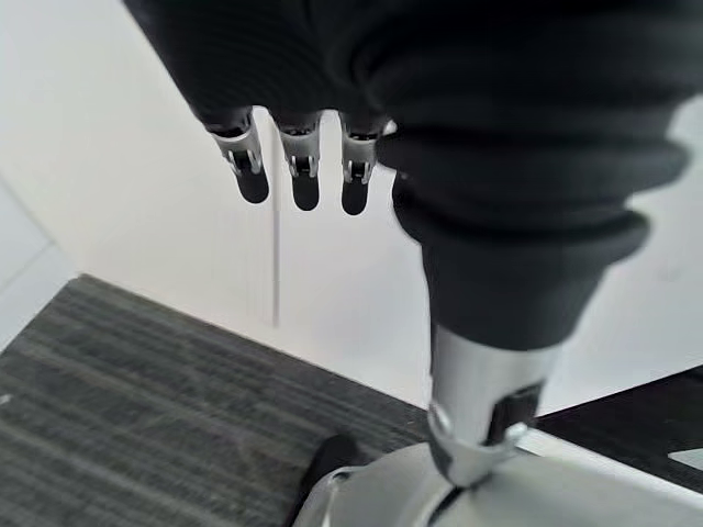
How much extra distance from the camera does pixel (18,332) have compared with pixel (645,102), in mm? Format: JSON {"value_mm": 557}
Camera-to-pixel (293,77) range, in mm? Format: JSON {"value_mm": 72}
which one is more distant pixel (292,234) or pixel (621,198)
Format: JSON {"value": "pixel (292,234)"}
If I'm looking through this camera, how far away is pixel (498,384), in mm? Format: JSON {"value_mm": 78}
Tell me the distance from the viewpoint to pixel (375,312). Report lengths in mm. Format: JSON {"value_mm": 422}
